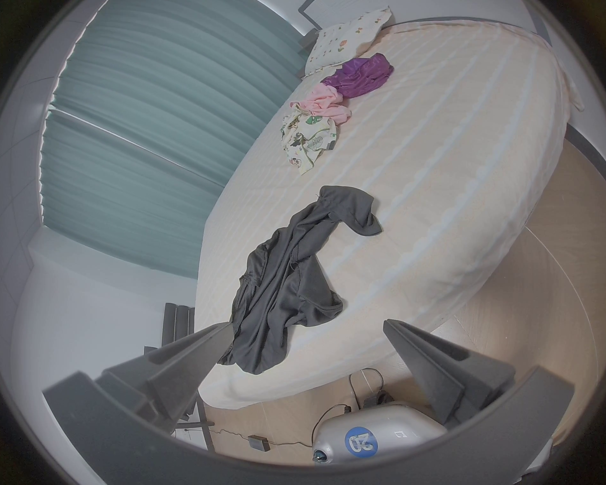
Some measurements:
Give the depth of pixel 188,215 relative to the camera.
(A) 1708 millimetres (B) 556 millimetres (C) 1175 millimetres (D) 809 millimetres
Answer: A
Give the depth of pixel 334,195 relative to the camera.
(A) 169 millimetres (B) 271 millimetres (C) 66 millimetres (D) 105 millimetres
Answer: B
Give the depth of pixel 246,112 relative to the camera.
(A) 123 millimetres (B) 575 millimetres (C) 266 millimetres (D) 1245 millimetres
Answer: D
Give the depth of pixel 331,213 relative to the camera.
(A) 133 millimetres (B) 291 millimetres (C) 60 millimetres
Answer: B
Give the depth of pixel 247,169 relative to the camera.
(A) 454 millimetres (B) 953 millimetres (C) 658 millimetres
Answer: B
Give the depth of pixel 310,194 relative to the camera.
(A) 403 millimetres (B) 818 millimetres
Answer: A
